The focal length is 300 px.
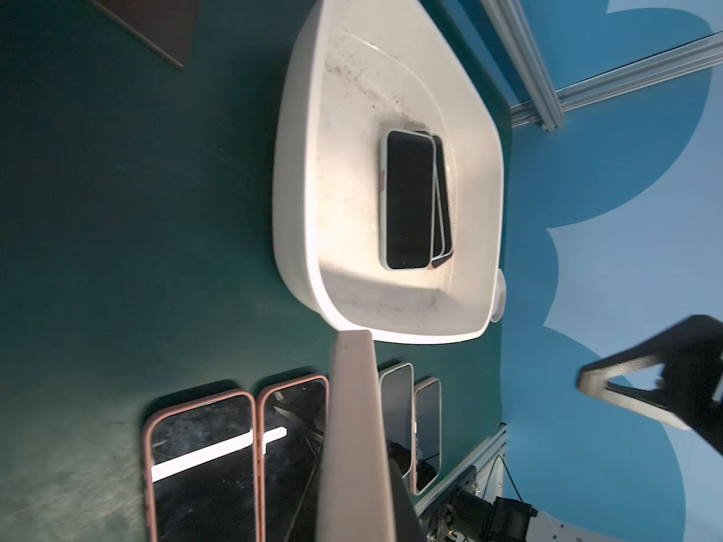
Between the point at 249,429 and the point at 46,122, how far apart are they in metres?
0.218

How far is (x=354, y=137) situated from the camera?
33.4cm

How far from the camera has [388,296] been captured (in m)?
0.381

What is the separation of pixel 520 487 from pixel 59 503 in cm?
88.8

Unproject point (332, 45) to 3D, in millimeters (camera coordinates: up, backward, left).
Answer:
(199, -304, 27)

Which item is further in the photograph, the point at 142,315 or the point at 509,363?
the point at 509,363

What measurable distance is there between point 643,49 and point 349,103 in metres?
0.629

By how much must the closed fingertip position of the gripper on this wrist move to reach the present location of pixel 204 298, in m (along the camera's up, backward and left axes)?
(0.038, -0.127, 0.113)

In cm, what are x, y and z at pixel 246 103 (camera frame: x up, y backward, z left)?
(12.1, -24.5, 8.9)

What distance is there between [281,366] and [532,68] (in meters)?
0.625

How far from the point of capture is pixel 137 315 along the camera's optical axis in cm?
18.9

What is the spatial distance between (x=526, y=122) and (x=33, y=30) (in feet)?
2.673

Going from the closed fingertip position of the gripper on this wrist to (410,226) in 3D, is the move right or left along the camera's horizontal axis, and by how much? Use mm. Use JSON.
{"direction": "right", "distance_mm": 60}

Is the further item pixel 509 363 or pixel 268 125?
pixel 509 363

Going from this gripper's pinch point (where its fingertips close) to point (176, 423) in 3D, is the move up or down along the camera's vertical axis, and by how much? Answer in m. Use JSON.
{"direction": "down", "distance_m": 0.039}

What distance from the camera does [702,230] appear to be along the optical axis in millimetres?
562

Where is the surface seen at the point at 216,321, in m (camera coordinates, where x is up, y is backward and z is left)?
(-0.036, -0.224, 0.108)

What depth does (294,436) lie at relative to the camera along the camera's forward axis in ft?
0.876

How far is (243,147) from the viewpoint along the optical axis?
243 mm

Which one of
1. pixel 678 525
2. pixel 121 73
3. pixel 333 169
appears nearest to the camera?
pixel 121 73

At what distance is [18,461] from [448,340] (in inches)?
13.23

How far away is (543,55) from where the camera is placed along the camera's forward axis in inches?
23.53

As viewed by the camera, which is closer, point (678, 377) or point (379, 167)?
point (678, 377)

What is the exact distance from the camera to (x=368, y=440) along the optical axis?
0.082m

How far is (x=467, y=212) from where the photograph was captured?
473mm

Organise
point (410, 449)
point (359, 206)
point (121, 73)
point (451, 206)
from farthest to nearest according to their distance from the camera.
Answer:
1. point (451, 206)
2. point (410, 449)
3. point (359, 206)
4. point (121, 73)

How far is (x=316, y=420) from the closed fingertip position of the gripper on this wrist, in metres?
0.216
